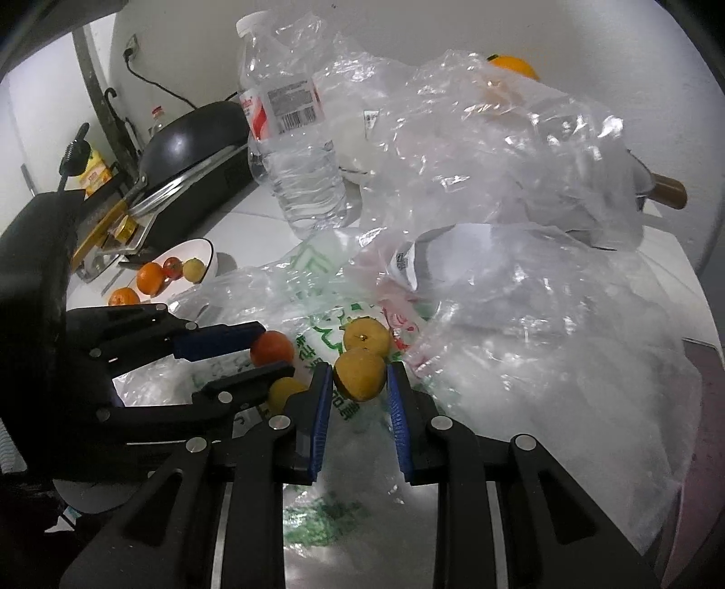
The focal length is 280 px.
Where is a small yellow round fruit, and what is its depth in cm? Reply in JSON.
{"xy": [366, 332], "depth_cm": 14.6}
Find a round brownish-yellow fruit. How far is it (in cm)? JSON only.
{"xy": [358, 373], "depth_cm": 11.5}
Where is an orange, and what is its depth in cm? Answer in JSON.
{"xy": [149, 279], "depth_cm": 25.8}
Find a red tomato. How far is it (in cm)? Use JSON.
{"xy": [172, 267], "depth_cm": 26.9}
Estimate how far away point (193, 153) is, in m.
0.370
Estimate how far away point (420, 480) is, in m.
0.065
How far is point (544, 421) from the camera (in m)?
0.099
